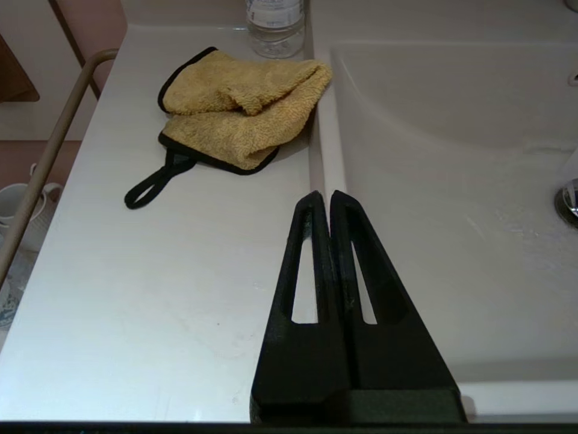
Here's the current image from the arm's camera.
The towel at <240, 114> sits 0.333 meters from the camera.
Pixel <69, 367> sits 0.250 meters from the camera.
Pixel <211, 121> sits 0.340 meters from the camera.
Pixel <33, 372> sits 0.248 meters from the camera.
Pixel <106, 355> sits 0.255 meters from the camera.
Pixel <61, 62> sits 0.572 meters from the camera.
